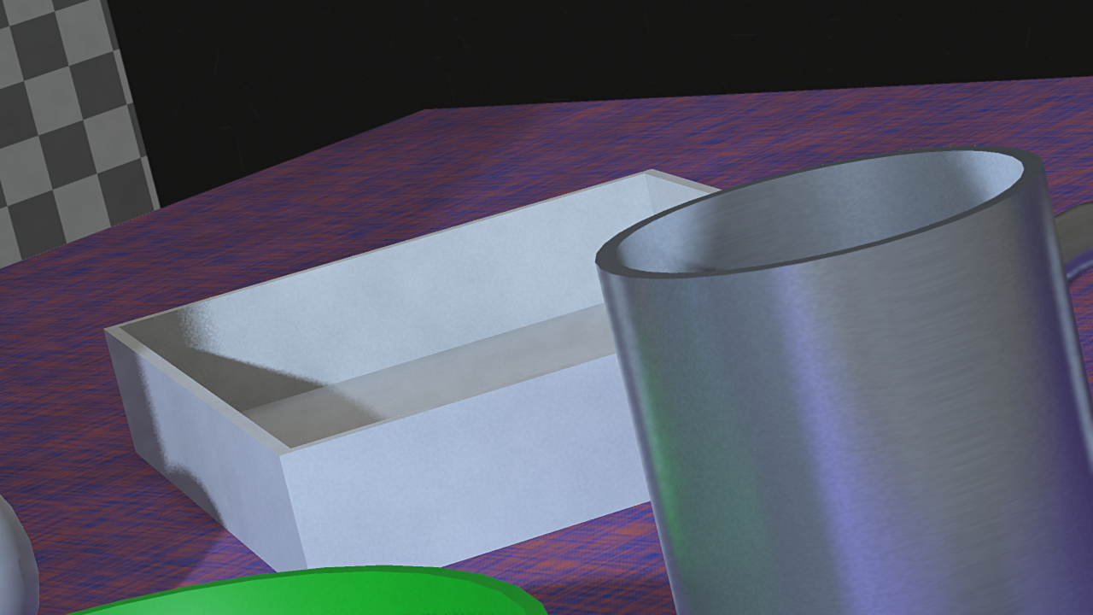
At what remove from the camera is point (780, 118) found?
3.894 ft

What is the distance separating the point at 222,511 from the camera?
0.841 metres

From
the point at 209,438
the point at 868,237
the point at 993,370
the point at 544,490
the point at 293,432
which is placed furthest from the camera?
the point at 293,432

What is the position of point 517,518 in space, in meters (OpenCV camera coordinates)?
(-0.006, 0.044, 0.776)

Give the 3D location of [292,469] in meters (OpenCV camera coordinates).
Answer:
(-0.052, 0.033, 0.759)

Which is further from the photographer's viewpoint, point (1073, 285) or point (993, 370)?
point (1073, 285)

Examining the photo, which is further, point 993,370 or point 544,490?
point 544,490

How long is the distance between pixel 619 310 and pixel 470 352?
0.404 metres

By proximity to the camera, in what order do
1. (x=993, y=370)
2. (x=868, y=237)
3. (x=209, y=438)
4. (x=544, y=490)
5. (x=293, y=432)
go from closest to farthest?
1. (x=993, y=370)
2. (x=868, y=237)
3. (x=544, y=490)
4. (x=209, y=438)
5. (x=293, y=432)

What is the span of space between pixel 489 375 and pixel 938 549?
0.394 meters

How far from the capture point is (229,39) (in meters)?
3.821

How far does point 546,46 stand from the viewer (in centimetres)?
404.0

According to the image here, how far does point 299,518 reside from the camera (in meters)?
0.761

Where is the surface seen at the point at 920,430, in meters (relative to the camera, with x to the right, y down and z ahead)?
(0.053, 0.017, 0.527)

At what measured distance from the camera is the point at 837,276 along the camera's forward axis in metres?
0.522

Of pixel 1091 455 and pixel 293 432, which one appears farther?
pixel 293 432

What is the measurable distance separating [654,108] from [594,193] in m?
0.300

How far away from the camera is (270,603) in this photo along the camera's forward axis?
24.78 inches

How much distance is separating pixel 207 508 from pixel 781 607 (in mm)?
340

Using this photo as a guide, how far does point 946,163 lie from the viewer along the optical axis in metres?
0.576

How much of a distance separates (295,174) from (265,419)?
37.8 cm

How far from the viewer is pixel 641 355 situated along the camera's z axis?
1.782ft

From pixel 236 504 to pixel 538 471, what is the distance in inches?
3.23
